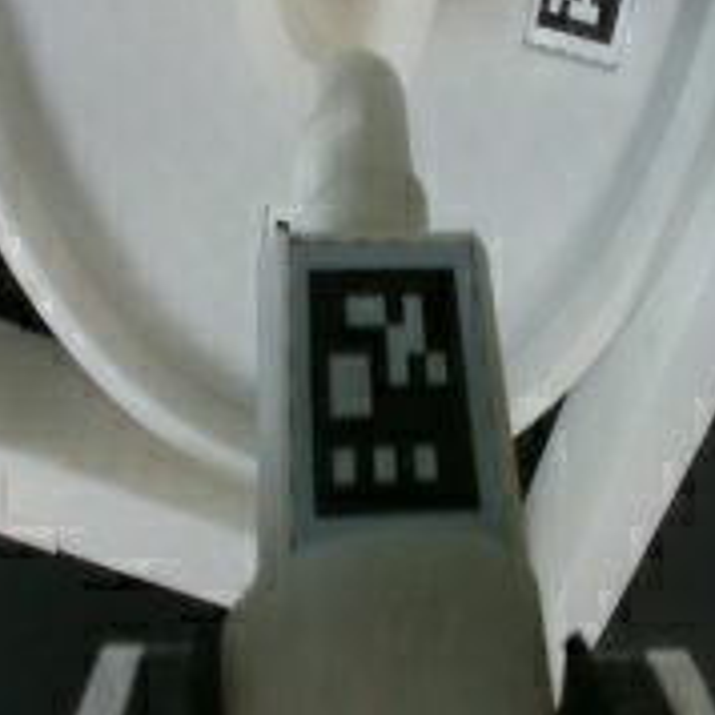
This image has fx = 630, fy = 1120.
How far does the point at (78, 680) sit from the disc located at (134, 158)?
Answer:
145 mm
Estimate, in the real 3D scene, the distance from the point at (636, 612) to the point at (676, 640).
Answer:
22 mm
Along the viewing direction, how far away is the point at (78, 680)?
Answer:
258 mm
Depth to the disc located at (134, 158), please.
Answer:
174 mm
Checking: how far is the point at (648, 399) from my camera right now?
Answer:
176 mm
From where this photo was taken, how far away is the point at (636, 612)?
Answer:
253 mm
Can you tell if the point at (628, 512) is closer to the camera than the point at (676, 640)? Write 1 for yes and 0 for no.
Answer:
1
